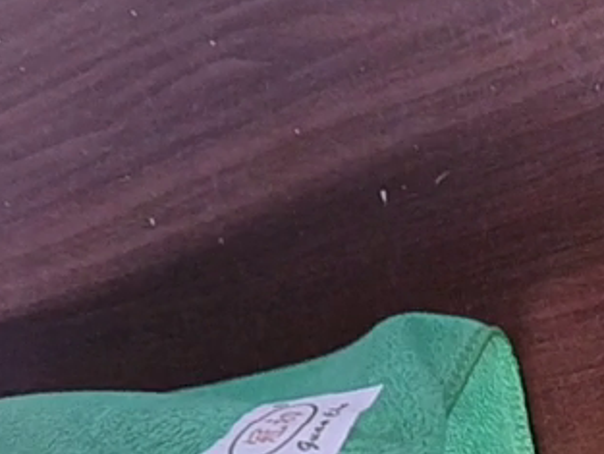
depth reading for the point at (74, 377) (inches) = 11.2
depth reading for the point at (435, 97) (inches) = 10.2
depth reading for the point at (120, 312) (inches) = 11.2
depth reading for the point at (359, 47) (inches) = 10.9
depth reading for the point at (429, 215) (inches) = 9.7
depth reading for the point at (593, 128) (inches) = 9.1
